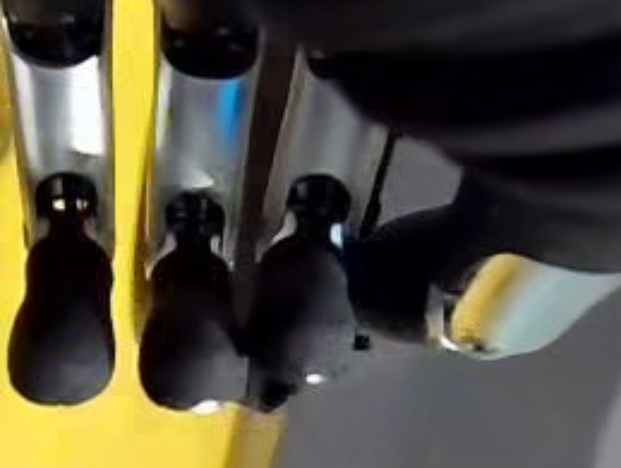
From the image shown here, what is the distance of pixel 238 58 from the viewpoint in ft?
0.34

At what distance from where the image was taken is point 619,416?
30.65 inches

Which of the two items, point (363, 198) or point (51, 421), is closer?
point (363, 198)

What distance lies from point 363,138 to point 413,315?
2.5 cm

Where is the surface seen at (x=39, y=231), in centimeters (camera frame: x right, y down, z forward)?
(-4.0, -0.1, 10.9)

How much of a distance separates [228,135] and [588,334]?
72.9cm

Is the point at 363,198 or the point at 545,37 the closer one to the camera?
the point at 545,37

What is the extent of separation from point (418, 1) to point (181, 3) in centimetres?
4.3

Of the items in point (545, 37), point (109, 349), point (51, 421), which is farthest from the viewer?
point (51, 421)

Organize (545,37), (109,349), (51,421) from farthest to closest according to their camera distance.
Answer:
(51,421), (109,349), (545,37)

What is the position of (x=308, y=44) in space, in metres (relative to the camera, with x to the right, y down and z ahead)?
(-0.001, -0.016, 0.071)

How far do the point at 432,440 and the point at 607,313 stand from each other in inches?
8.00

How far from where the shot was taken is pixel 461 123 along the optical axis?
7.0 cm

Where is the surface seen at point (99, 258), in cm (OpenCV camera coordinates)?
(-3.1, 0.3, 10.9)

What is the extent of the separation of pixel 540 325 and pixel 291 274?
3.1 cm

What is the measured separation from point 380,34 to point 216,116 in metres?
0.05

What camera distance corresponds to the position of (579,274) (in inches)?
3.50

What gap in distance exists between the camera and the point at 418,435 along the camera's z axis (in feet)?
2.70

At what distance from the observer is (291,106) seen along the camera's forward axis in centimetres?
10.1

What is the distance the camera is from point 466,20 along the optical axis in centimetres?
6.1

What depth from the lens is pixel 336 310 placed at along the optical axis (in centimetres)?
10.1

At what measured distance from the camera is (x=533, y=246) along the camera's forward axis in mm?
87
